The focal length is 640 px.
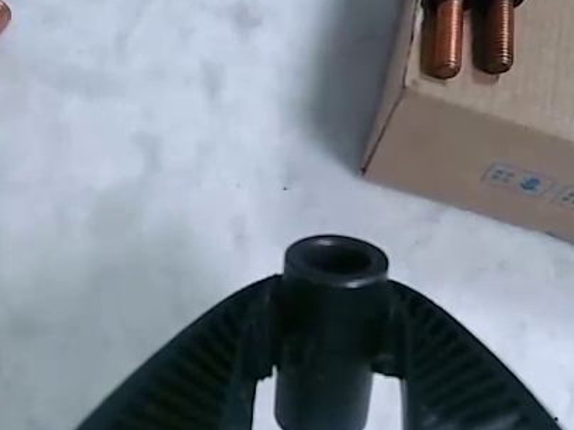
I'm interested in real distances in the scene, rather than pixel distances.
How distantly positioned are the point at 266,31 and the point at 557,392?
0.496 feet

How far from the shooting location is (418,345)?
109 mm

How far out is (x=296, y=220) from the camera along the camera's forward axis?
198mm

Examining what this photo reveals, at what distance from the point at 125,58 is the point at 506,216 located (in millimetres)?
133

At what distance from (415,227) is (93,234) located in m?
0.10

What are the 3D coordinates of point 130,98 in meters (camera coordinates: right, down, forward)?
(-0.049, -0.037, 0.209)

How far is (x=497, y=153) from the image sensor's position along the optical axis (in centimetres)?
17.2

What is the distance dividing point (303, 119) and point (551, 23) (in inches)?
4.28

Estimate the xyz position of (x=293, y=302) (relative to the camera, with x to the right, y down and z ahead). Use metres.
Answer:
(0.001, 0.017, 0.121)

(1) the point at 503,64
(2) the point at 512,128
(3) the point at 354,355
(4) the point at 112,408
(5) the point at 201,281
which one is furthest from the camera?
(1) the point at 503,64

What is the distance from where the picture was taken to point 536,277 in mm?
198

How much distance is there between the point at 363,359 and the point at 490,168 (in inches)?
3.22

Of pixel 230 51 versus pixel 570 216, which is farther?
pixel 230 51

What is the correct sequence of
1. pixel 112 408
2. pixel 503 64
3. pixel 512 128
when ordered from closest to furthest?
1. pixel 112 408
2. pixel 512 128
3. pixel 503 64

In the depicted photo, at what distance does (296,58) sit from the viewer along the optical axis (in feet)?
0.73

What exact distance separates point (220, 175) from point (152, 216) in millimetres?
24

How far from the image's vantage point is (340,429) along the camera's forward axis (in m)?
0.13

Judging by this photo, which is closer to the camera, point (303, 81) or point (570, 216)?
point (570, 216)

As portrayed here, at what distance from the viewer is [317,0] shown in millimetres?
232

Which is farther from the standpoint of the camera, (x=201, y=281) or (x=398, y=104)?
(x=201, y=281)

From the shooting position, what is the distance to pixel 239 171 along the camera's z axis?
202 mm

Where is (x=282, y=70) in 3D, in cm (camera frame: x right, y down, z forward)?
(-0.2, -4.9, 21.9)

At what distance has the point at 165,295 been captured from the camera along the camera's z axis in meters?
0.18
